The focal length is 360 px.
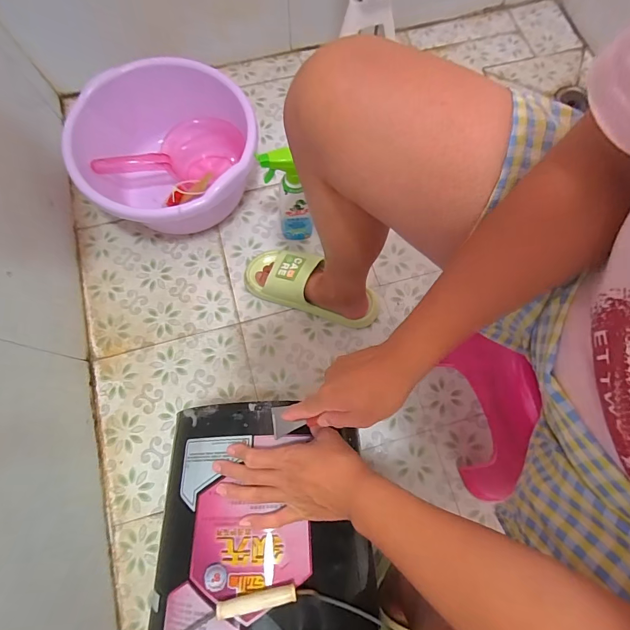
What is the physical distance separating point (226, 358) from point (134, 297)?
238 mm

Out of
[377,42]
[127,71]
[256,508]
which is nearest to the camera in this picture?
[377,42]

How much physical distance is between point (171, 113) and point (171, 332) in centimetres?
47.2

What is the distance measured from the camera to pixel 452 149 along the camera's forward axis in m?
0.29

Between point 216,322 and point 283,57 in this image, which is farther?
point 283,57

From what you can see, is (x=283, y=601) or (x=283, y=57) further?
(x=283, y=57)

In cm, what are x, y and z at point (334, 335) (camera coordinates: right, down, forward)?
(3.8, 4.1, 72.2)

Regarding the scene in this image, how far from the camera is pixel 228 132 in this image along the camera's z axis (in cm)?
80.7

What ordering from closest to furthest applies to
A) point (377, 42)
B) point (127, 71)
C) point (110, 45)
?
point (377, 42) < point (127, 71) < point (110, 45)

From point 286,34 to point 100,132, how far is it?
60.1 centimetres

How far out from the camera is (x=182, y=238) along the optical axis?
787 mm

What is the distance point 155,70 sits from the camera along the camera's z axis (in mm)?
717

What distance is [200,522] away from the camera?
1.262ft

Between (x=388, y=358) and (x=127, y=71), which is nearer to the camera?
(x=388, y=358)

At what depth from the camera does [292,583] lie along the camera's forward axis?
353mm

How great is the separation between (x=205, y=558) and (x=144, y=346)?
455 mm

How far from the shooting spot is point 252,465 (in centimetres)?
37.3

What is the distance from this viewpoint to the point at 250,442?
0.41 m

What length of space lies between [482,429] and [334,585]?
42.5cm

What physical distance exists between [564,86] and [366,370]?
109.9cm

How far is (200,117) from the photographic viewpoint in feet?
2.57

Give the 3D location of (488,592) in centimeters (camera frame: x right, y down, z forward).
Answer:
(11.2, 17.9, 23.2)

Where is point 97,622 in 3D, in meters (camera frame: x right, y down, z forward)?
(-0.336, 0.476, 0.555)
